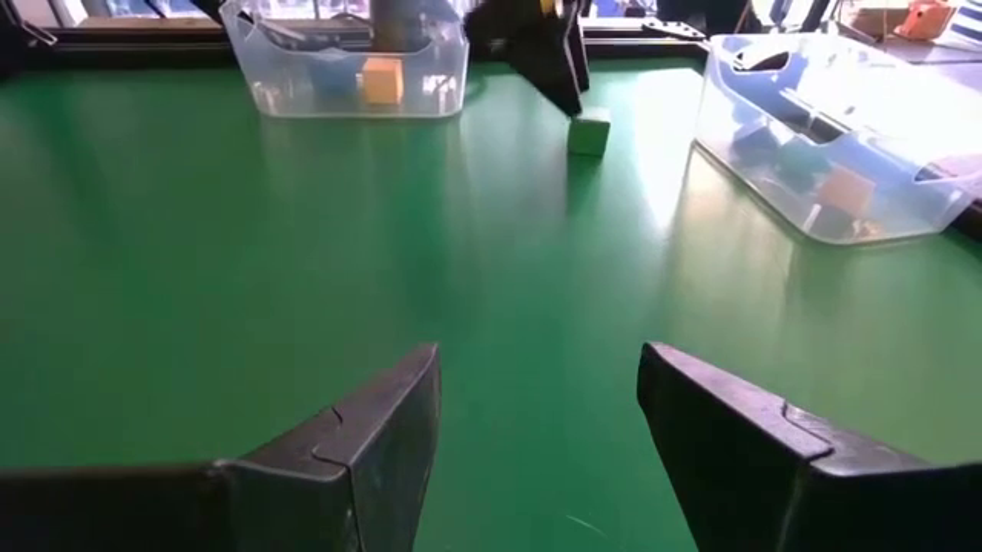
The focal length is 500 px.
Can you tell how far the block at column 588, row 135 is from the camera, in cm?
around 41.6 centimetres
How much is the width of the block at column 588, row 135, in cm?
around 3.3 centimetres
